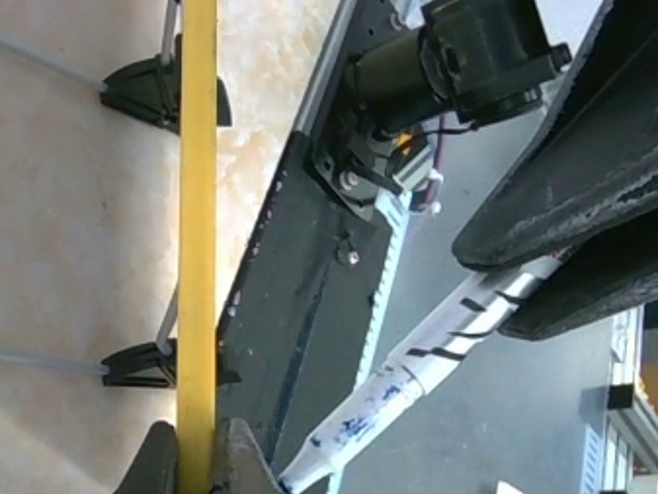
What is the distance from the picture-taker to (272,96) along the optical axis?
0.56 m

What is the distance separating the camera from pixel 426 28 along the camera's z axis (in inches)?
22.66

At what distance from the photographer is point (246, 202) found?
51.5 cm

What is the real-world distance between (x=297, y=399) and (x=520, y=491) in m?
0.30

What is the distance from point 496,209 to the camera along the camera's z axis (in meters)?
0.15

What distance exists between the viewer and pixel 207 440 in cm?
12.6

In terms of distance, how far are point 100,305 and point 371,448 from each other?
23.3 cm

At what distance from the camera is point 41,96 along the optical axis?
0.40 metres

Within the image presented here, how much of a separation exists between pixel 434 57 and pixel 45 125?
278mm

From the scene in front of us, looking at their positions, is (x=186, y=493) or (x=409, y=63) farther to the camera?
(x=409, y=63)

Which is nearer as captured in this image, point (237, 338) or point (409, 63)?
point (237, 338)

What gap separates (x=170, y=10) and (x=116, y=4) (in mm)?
42

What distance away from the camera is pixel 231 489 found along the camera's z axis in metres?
0.11

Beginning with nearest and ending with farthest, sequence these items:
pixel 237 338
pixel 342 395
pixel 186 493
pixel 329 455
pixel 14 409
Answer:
pixel 186 493 < pixel 329 455 < pixel 14 409 < pixel 237 338 < pixel 342 395

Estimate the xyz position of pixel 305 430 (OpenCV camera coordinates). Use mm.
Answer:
(-15, 111, 505)

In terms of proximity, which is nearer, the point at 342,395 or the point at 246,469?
the point at 246,469

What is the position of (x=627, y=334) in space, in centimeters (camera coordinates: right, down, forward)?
(32.9, 10.1, 99.8)

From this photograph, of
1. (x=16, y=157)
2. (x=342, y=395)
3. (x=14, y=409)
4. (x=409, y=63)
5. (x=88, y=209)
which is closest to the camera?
(x=14, y=409)

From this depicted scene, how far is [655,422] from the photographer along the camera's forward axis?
93.9cm

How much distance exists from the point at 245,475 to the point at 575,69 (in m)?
0.10

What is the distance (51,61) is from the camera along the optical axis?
0.41 metres

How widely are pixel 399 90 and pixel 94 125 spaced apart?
0.24 meters

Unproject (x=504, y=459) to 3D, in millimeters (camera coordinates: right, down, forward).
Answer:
(141, 174, 703)
